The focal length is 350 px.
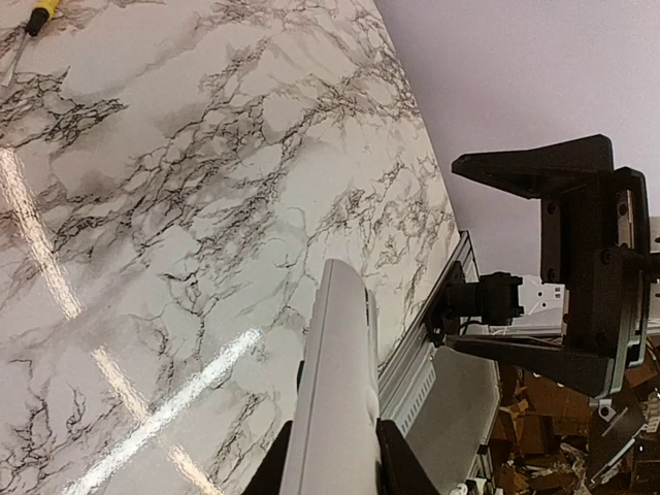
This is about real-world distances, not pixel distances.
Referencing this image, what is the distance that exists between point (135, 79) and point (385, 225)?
1.180 feet

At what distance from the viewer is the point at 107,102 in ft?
0.668

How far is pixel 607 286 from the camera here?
0.130 metres

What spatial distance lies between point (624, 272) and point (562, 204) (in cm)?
6.2

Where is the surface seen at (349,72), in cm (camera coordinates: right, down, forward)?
(1.8, -26.4, 45.8)

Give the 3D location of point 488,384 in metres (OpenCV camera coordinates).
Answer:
(0.402, 0.342, 0.820)

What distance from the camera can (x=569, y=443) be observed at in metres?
2.223

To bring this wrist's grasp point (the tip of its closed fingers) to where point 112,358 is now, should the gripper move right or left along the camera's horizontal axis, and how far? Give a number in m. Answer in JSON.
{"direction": "left", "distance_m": 0.153}

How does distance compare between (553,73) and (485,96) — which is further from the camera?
(485,96)

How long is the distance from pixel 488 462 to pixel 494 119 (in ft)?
2.794

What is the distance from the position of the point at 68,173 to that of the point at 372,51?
0.511 meters

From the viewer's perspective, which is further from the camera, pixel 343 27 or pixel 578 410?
pixel 578 410

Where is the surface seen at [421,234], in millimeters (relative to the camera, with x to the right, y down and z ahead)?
(142, -34, 570)

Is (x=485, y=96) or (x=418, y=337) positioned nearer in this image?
(x=418, y=337)

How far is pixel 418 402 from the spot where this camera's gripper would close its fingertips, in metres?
0.466

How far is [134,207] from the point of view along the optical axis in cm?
22.1

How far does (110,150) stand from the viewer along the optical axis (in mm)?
207

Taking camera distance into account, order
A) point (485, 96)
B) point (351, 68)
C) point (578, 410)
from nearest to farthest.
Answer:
point (351, 68) < point (485, 96) < point (578, 410)

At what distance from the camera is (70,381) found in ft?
0.557

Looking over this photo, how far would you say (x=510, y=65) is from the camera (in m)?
0.529

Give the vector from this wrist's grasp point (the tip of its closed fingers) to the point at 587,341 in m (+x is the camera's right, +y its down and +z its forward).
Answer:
(0.124, -0.010, 0.046)

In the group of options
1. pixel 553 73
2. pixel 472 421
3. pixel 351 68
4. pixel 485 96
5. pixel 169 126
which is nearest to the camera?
pixel 169 126

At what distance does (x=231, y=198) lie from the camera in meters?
0.290

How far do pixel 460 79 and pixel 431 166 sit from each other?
0.613 feet

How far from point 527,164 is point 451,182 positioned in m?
0.606

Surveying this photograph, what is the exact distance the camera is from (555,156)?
0.134 metres

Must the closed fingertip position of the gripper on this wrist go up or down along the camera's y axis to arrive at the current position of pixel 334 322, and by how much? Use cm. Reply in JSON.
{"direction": "up", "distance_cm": 3.3}
